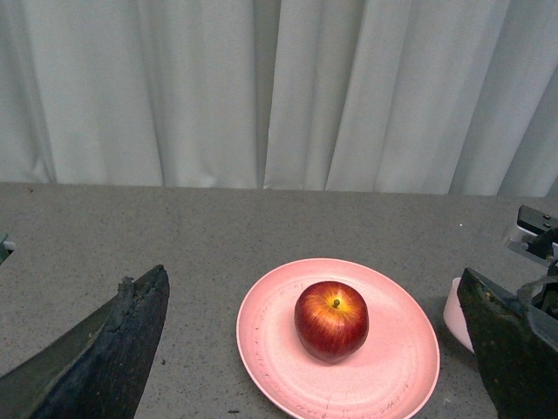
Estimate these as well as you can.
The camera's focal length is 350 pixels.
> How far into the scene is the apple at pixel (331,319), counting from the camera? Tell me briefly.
Roughly 35.2 centimeters.
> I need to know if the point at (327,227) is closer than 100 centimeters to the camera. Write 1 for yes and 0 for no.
1
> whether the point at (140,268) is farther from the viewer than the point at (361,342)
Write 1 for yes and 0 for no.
1
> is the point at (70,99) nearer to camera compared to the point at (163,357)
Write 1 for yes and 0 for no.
0
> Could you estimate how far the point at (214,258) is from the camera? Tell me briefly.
About 52.2 centimeters from the camera.
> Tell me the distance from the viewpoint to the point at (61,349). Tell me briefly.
Estimated at 6.6 centimeters.
